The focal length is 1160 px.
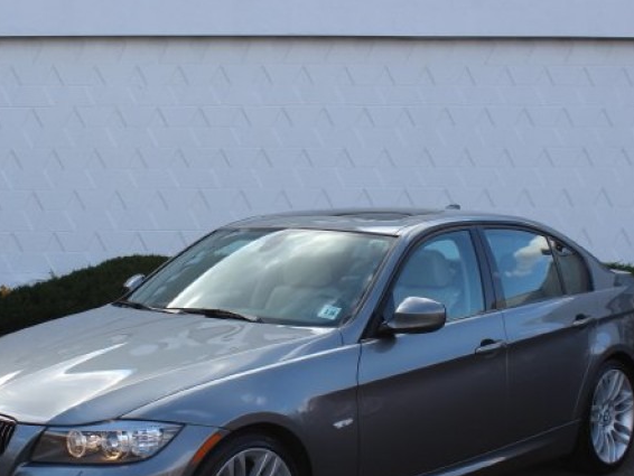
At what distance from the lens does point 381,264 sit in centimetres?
558

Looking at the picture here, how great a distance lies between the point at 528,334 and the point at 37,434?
2.79 meters

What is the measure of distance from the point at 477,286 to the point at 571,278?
95 centimetres

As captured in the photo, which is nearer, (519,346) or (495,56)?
(519,346)

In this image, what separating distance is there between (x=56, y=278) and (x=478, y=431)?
6887mm

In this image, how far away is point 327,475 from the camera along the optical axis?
4952mm

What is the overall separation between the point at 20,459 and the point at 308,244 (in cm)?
209

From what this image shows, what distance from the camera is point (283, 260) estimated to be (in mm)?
5872

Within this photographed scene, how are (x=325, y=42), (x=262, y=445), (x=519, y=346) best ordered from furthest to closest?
(x=325, y=42)
(x=519, y=346)
(x=262, y=445)

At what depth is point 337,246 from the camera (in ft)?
19.2

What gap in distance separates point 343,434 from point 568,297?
2.12 meters

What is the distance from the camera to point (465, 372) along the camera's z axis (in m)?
5.67

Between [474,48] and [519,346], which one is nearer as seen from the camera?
[519,346]

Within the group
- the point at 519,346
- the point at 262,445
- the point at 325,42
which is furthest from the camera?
the point at 325,42

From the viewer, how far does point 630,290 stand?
715 cm

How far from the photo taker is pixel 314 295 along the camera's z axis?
5.55 metres

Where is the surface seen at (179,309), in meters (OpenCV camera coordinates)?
(-0.69, 0.36, 5.80)

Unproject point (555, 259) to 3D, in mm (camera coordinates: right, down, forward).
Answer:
(1353, 121, 6736)

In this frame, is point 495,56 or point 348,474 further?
point 495,56

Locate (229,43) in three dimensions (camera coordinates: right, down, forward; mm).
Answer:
(-946, -2098, 12424)

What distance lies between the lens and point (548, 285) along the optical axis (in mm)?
6551

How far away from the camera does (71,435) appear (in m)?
4.35

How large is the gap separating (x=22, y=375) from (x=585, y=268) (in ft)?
11.5
